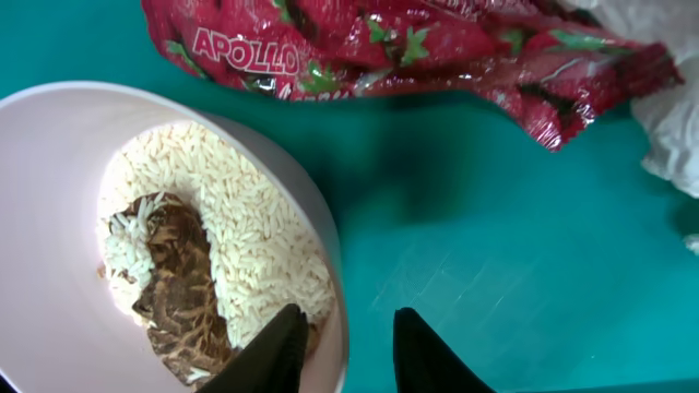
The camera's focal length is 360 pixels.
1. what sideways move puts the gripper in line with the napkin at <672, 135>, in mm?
Right by 69 mm
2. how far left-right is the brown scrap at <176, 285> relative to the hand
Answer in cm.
Left by 5.8 cm
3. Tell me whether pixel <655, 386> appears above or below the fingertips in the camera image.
Below
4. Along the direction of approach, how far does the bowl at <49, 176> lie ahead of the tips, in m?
0.038 m
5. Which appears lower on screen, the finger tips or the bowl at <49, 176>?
The finger tips
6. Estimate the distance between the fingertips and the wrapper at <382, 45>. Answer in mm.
71 mm
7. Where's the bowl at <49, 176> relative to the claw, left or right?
Left
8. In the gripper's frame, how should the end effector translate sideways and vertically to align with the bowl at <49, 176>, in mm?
Left by 101 mm, up by 27 mm
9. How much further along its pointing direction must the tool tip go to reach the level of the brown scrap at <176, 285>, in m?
0.024 m
